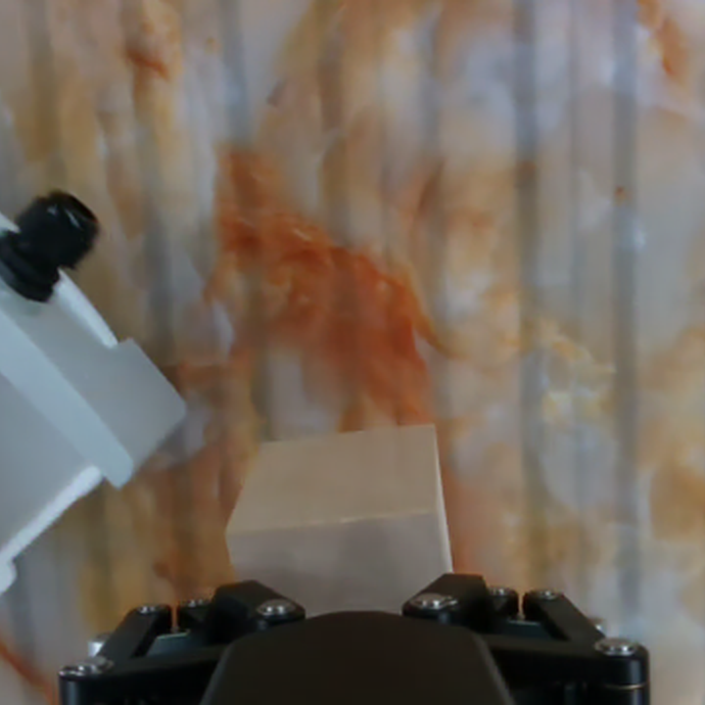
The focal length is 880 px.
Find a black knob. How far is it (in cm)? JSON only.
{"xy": [28, 255], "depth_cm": 30.6}
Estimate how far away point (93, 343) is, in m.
0.345
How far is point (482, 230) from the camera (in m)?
0.378
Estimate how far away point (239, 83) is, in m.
0.371
